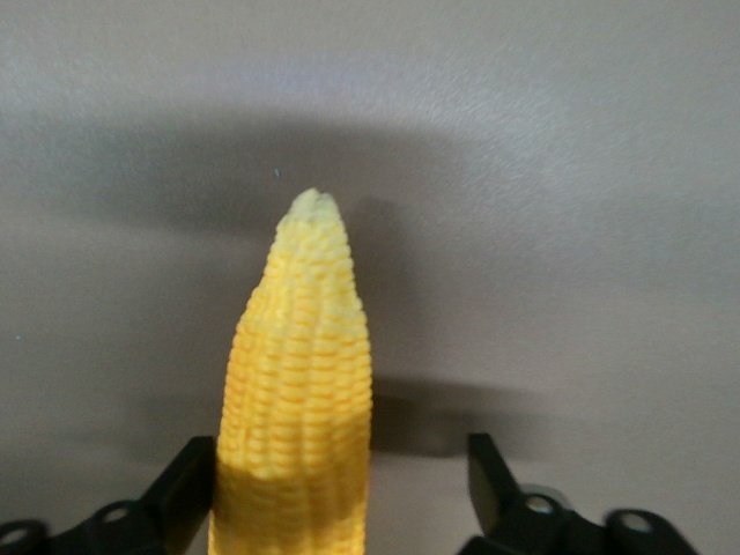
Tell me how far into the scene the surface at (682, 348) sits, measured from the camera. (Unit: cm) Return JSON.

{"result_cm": 14.7}

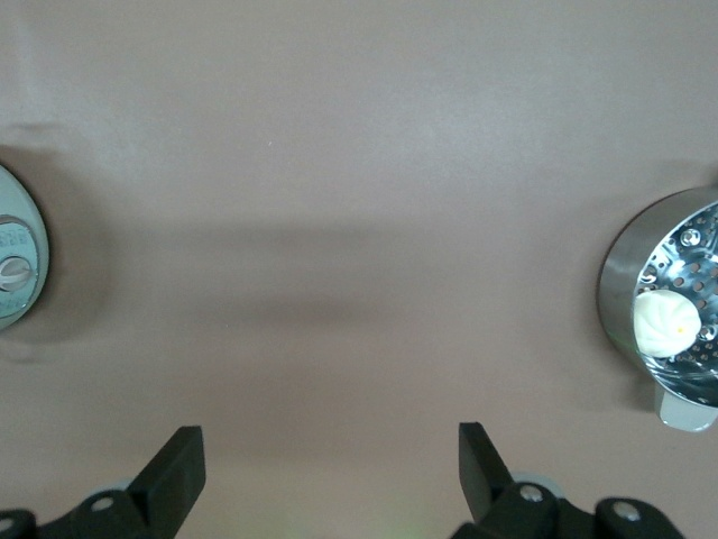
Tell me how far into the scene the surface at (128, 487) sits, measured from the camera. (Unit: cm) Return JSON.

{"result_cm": 11.5}

